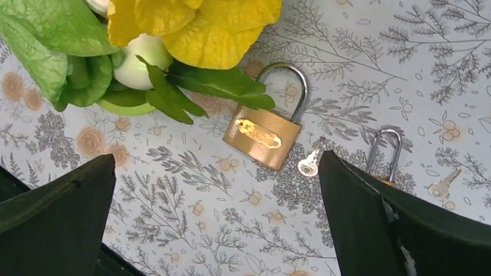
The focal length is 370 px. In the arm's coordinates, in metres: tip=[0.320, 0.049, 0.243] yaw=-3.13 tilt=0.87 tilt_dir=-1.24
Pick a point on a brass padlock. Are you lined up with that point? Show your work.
Brass padlock: pixel (259, 133)
Spot straight below the gripper: (301, 121)
Error right in the picture ~ -0.039 m
Error up in the picture ~ -0.012 m
Picture right, in the arm's axes = (cos(yaw), sin(yaw)) = (cos(-3.13), sin(-3.13)) = (-1.000, -0.012)
Picture up, in the arm's axes = (-sin(yaw), cos(yaw)) = (0.012, -1.000)
Move = error right * picture right + error up * picture up = -0.039 * (-1.000, -0.012) + (-0.012) * (0.012, -1.000) = (0.039, 0.012) m
Goal = tip + move = (0.320, 0.049) + (0.039, 0.012) = (0.359, 0.061) m
Distance to move = sqrt(0.039**2 + 0.012**2) = 0.041 m
Lined up (within 0.02 m)? 0.041 >= 0.02, so no
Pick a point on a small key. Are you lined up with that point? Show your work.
Small key: pixel (438, 190)
Spot straight below the gripper: (301, 121)
Error right in the picture ~ 0.122 m
Error up in the picture ~ -0.058 m
Picture right, in the arm's axes = (cos(yaw), sin(yaw)) = (cos(-3.13), sin(-3.13)) = (-1.000, -0.012)
Picture up, in the arm's axes = (-sin(yaw), cos(yaw)) = (0.012, -1.000)
Move = error right * picture right + error up * picture up = 0.122 * (-1.000, -0.012) + (-0.058) * (0.012, -1.000) = (-0.123, 0.057) m
Goal = tip + move = (0.320, 0.049) + (-0.123, 0.057) = (0.197, 0.106) m
Distance to move = sqrt((-0.123)**2 + 0.057**2) = 0.136 m
Lined up (within 0.02 m)? 0.136 >= 0.02, so no
